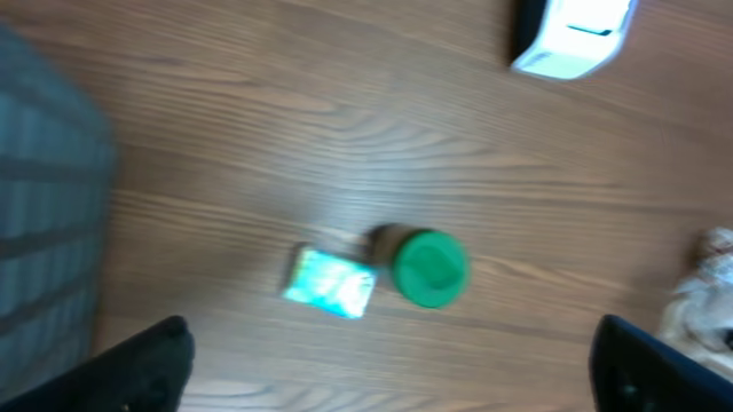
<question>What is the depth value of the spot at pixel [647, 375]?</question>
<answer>roughly 7.6 centimetres</answer>
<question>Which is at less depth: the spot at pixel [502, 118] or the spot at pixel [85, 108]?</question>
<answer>the spot at pixel [85, 108]</answer>
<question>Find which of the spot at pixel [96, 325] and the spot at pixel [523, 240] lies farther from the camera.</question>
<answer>the spot at pixel [523, 240]</answer>
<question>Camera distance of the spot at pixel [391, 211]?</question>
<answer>roughly 38.8 centimetres</answer>
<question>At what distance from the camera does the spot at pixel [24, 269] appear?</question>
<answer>roughly 18.1 centimetres</answer>
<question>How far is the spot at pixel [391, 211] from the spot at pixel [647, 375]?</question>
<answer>roughly 31.5 centimetres</answer>
